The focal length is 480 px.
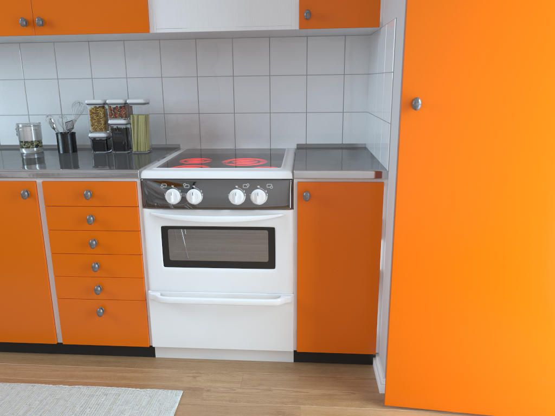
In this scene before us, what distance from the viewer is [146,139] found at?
7.75ft

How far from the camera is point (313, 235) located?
1929mm

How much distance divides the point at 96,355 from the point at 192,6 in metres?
1.61

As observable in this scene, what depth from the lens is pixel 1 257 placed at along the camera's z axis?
2069mm

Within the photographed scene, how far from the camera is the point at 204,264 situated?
2.00 meters

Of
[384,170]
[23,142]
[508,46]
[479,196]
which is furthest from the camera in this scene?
[23,142]

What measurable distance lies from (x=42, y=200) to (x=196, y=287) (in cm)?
74

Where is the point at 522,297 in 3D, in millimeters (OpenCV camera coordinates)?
(875, 320, 1618)

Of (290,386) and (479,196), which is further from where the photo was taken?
(290,386)

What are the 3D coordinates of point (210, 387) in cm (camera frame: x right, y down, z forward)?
(-21, 75, 195)

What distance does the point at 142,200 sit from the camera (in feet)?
6.44

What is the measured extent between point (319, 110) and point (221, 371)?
1344 millimetres

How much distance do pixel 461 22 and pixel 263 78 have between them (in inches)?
46.0

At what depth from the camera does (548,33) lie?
1.41 m

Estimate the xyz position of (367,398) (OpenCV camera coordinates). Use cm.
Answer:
(41, 76, 186)

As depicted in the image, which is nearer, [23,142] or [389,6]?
[389,6]

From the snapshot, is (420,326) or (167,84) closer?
(420,326)

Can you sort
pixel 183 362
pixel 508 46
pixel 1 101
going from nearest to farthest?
pixel 508 46 < pixel 183 362 < pixel 1 101

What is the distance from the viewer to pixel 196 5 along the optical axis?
6.74 feet

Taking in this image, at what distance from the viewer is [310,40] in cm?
238

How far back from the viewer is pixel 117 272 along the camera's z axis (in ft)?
6.70

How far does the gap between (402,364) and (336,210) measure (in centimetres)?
62

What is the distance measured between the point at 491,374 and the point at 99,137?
1982mm
